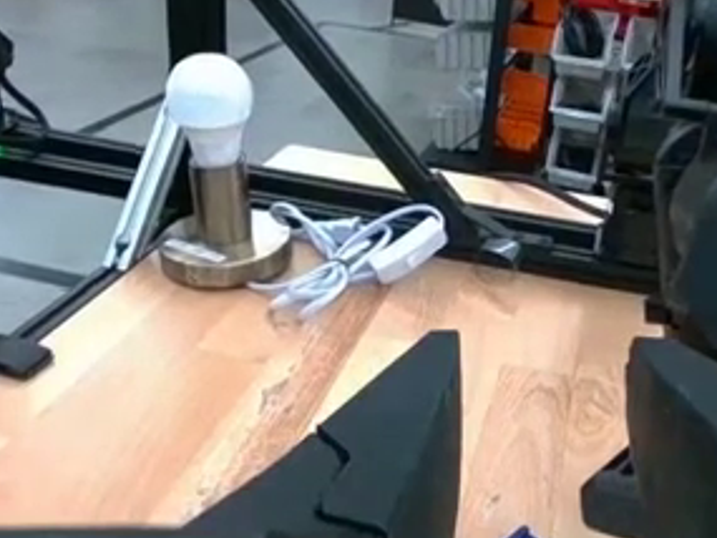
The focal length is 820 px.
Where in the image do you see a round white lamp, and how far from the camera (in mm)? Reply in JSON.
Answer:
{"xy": [212, 144], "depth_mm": 571}

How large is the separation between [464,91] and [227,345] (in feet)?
8.200

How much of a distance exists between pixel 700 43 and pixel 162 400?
0.346 m

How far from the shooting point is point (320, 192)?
704 millimetres

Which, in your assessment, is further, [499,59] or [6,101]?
[499,59]

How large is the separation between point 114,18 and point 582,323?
4.182m

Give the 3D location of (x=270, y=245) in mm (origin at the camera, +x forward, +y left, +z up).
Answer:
(609, 62, 18)

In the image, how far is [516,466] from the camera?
0.437 metres

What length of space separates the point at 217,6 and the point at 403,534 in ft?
1.952

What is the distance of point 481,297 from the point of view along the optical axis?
0.598 metres

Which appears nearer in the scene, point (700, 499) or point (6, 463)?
point (700, 499)

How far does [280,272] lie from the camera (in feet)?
1.992

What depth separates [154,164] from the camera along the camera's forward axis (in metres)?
0.627

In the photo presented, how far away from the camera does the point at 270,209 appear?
2.171ft

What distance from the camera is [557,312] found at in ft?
1.902

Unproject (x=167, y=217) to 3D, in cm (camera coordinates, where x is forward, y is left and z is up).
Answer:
(65.7, 14.6, 4.1)

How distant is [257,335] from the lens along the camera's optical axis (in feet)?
1.786

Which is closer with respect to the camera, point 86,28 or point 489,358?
point 489,358
